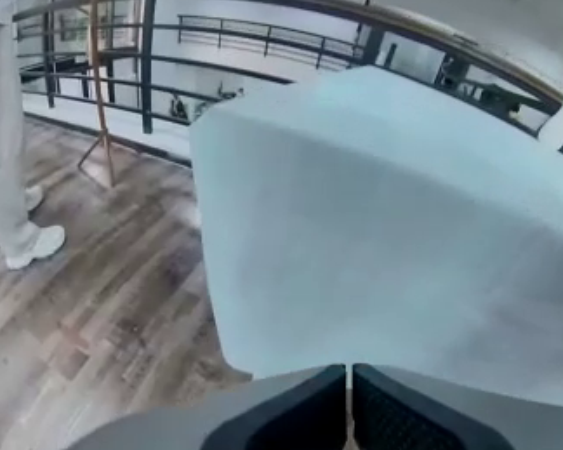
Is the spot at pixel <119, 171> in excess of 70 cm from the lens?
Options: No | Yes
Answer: Yes
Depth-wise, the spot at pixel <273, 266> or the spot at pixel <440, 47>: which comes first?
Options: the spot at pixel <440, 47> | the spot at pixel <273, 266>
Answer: the spot at pixel <273, 266>
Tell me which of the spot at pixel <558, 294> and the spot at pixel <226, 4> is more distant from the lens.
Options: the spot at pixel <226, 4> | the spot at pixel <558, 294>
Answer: the spot at pixel <226, 4>
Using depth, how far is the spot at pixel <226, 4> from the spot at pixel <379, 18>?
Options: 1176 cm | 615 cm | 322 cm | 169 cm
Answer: 615 cm
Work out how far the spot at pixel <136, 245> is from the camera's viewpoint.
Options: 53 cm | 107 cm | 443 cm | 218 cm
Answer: 107 cm
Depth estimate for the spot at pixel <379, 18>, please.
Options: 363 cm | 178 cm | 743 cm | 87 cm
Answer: 87 cm
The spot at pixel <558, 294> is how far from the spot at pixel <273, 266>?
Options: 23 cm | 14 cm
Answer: 23 cm
